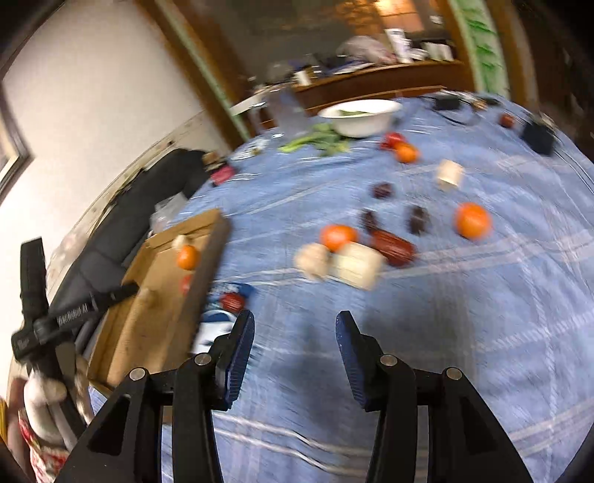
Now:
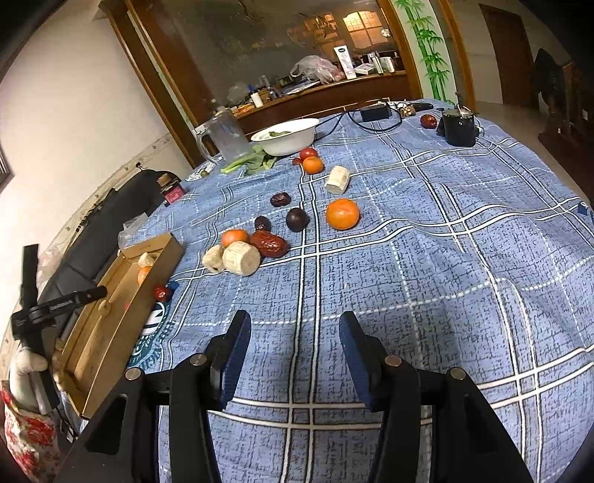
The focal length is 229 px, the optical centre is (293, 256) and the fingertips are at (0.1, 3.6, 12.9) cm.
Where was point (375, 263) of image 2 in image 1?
[515, 286]
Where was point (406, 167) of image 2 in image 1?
[507, 172]
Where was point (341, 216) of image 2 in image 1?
[475, 224]
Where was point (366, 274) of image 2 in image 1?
[509, 299]
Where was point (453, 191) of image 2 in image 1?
[556, 207]
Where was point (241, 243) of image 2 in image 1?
[359, 246]
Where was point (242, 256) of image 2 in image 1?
[368, 265]
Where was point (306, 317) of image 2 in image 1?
[457, 349]
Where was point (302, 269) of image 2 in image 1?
[441, 287]
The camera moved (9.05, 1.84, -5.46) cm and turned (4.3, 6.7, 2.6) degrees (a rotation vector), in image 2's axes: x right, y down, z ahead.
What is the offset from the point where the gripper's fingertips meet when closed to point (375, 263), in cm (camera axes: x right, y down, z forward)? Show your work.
Same point in image 1: (515, 286)
Lens distortion: too large to triangulate
Depth by eye: about 18.6 cm
Right of the camera: about 7.0 cm
Down from the camera: about 0.6 cm
From the fingertips = (right, down, depth) - fingertips = (7.0, 0.6, 18.6) - (0.1, 3.6, 12.9) = (6.9, -3.0, 5.7) cm
Between the fingers? no
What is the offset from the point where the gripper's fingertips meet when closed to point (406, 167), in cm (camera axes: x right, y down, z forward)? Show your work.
Same point in image 1: (507, 172)
Lens distortion: too large to triangulate
Depth by eye: about 27.1 cm
Right of the camera: about 15.6 cm
Down from the camera: about -12.2 cm
From the fingertips = (right, down, depth) - fingertips = (15.6, -12.2, 27.1) - (0.1, 3.6, 12.9) = (15.5, -15.8, 14.2) cm
Between the fingers? no
